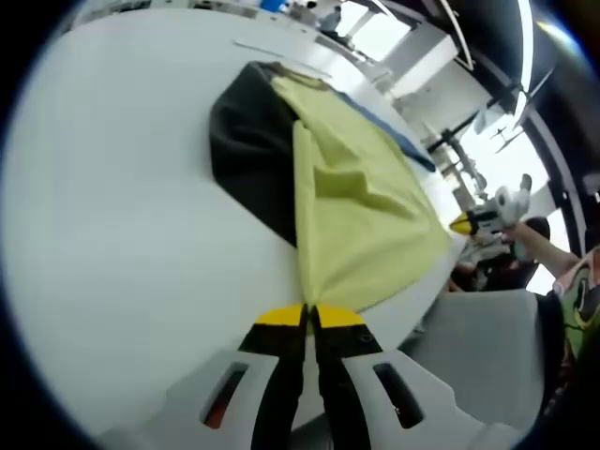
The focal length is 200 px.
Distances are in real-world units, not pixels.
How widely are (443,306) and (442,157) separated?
2038 millimetres

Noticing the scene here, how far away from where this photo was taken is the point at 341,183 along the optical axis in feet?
0.62

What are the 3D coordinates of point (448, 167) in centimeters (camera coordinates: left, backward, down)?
(-147.2, -165.0, -56.2)

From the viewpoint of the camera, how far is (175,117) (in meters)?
0.14

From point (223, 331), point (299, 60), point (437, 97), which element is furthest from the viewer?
point (437, 97)

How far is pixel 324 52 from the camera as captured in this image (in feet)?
2.20

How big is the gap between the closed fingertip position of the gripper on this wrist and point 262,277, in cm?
3.1

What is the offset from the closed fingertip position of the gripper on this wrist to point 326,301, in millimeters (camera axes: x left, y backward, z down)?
(-16, -14, 8)

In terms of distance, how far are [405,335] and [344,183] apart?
0.18 m

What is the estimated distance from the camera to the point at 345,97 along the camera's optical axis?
38.7 centimetres

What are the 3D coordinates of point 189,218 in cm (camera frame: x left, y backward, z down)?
(7.8, -11.6, -0.1)

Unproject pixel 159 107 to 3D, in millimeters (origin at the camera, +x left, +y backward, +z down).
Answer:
(144, -130, -111)

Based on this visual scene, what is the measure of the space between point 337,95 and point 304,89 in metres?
0.11

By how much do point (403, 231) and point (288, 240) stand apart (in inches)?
6.71

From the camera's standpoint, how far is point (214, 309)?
10.1cm

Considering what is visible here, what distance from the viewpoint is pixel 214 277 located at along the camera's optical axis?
110mm

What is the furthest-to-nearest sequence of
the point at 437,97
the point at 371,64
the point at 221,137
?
the point at 437,97, the point at 371,64, the point at 221,137

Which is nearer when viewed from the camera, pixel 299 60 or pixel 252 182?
pixel 252 182

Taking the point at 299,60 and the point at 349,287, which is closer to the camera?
the point at 349,287

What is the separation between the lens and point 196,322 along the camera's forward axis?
92 mm

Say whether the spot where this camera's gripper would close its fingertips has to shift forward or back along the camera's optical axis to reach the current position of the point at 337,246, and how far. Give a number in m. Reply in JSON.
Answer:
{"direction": "forward", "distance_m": 0.040}

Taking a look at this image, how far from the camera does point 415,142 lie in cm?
60.9

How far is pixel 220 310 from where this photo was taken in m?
0.10

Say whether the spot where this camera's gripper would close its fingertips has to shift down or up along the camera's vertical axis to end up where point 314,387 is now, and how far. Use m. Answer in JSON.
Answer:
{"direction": "down", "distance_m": 0.070}

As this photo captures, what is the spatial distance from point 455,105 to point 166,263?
494.7cm

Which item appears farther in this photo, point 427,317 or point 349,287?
point 427,317

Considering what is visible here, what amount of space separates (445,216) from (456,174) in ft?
5.91
